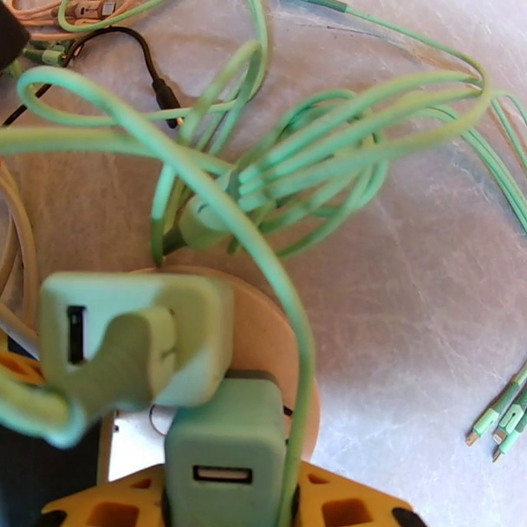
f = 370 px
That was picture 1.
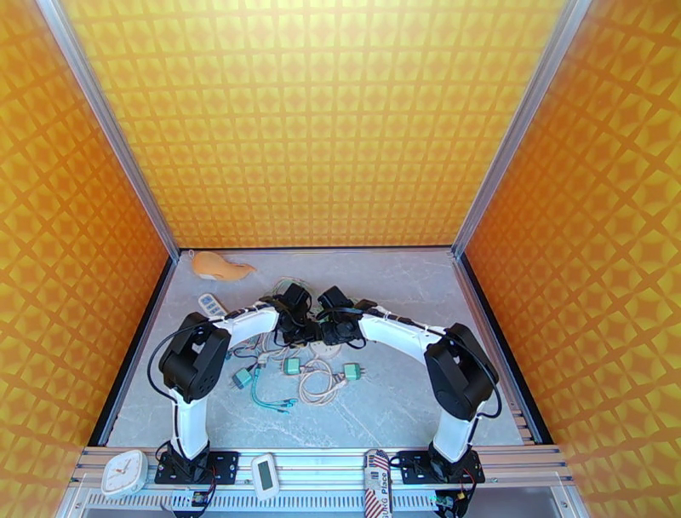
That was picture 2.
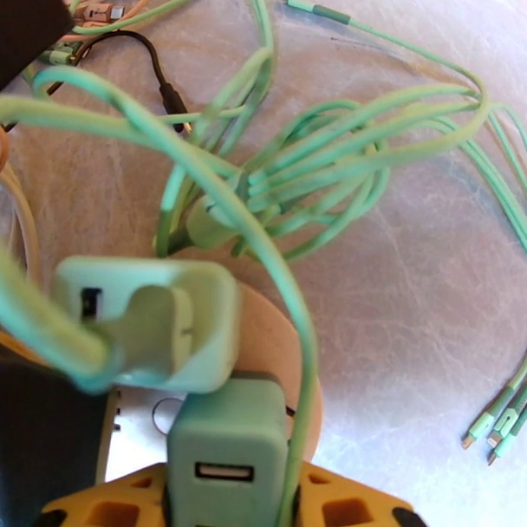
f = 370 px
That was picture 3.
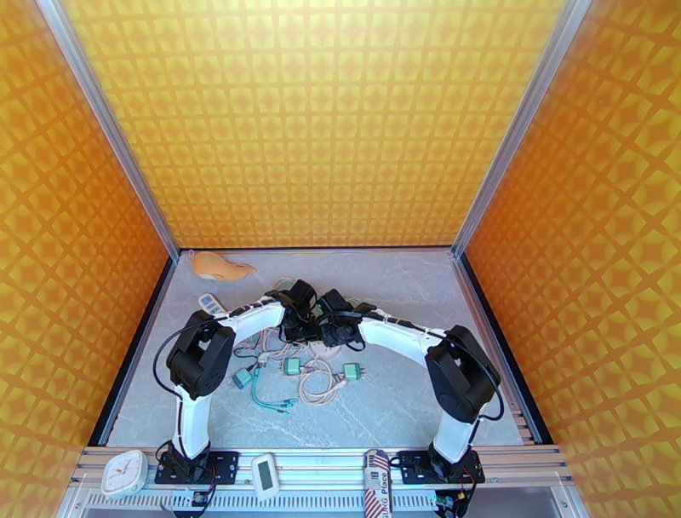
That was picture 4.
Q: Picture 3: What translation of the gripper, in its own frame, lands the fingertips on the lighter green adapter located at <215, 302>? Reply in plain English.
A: 4 millimeters left, 49 millimeters up and 4 millimeters forward in the gripper frame.
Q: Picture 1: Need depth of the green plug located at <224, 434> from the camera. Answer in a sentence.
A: The green plug located at <224, 434> sits about 66 millimeters away.
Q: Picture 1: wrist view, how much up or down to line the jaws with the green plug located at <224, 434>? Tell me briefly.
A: About 28 millimeters up.
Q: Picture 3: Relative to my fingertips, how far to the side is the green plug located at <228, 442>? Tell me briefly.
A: Approximately 2 millimeters left.
